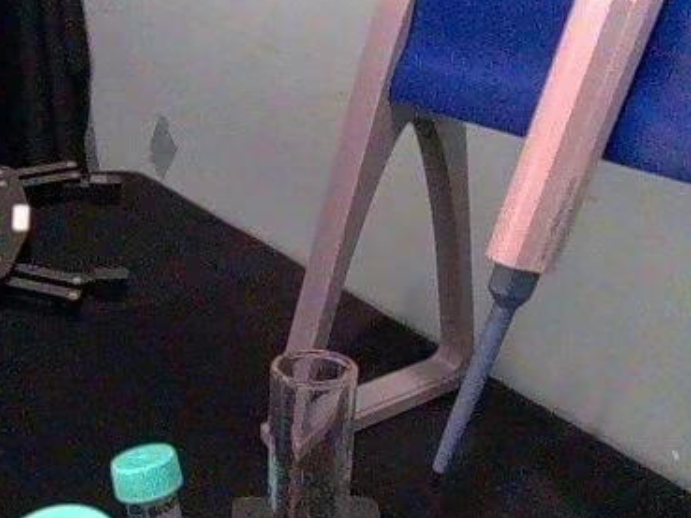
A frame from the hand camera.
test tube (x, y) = (313, 474)
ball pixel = not in frame
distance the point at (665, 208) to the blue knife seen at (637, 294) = not in the image
